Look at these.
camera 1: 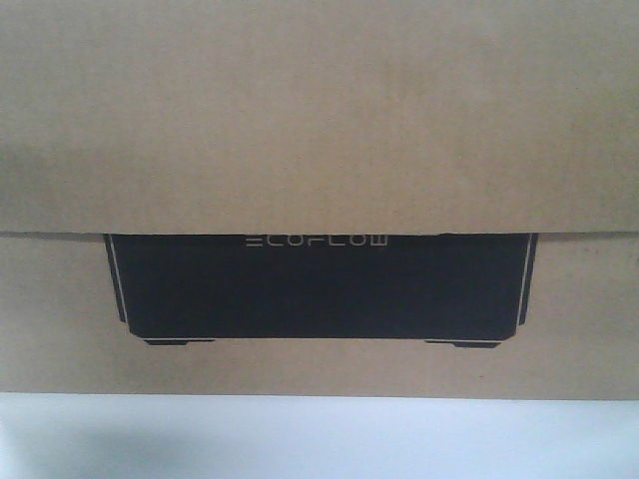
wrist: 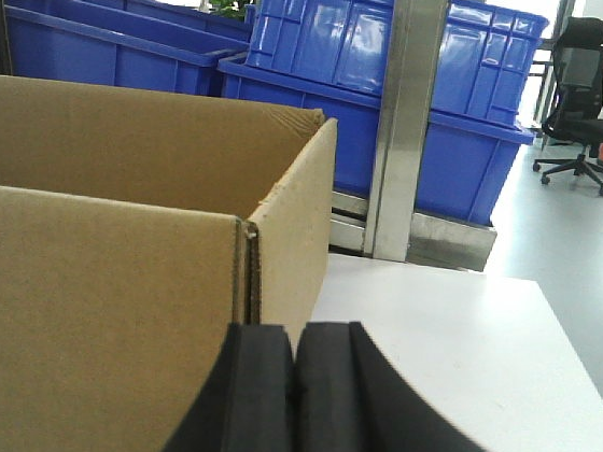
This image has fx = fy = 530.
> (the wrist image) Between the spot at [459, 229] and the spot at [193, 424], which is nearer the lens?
the spot at [193, 424]
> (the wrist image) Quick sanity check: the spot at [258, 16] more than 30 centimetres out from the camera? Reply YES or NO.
YES
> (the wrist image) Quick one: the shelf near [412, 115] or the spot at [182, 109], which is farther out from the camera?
the shelf near [412, 115]
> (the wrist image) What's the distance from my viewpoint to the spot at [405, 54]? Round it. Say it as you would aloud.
seventy-two centimetres
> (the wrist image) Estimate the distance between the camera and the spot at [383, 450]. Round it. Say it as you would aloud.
seven centimetres
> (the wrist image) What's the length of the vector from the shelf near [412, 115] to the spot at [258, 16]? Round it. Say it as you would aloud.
twenty-six centimetres
